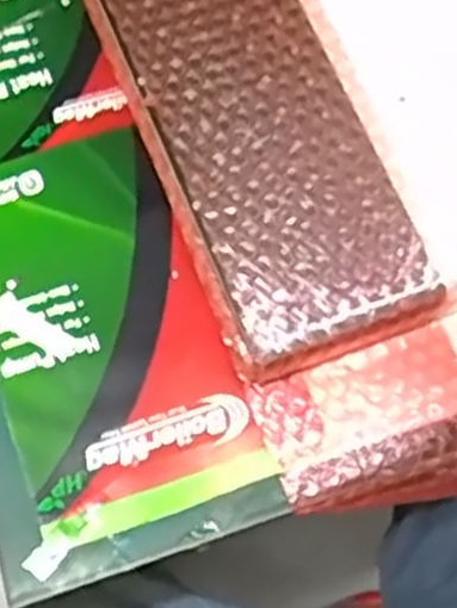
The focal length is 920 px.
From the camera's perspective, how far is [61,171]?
45.9 cm

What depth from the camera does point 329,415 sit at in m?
0.425

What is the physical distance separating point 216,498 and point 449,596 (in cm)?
21.9

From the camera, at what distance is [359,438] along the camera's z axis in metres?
0.420

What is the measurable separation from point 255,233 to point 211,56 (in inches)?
3.72

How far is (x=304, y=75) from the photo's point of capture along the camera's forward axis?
45.4cm

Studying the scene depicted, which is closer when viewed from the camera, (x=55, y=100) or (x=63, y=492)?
(x=63, y=492)

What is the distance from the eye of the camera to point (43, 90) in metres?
0.470

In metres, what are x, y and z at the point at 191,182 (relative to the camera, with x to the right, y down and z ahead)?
(-0.018, -0.056, 0.430)

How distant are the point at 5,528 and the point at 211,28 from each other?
0.260 metres

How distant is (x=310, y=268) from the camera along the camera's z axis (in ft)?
1.391

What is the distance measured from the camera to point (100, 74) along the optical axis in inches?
18.52

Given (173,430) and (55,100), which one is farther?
(55,100)

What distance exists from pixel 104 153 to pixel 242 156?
74 mm

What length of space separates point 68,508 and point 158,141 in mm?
178

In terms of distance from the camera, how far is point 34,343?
0.427 metres

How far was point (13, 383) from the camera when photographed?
16.56 inches

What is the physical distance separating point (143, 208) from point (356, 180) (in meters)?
0.103

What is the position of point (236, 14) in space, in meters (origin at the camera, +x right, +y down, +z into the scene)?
(0.004, -0.144, 0.465)

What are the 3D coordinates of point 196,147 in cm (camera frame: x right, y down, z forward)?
(-1.6, -7.4, 43.5)
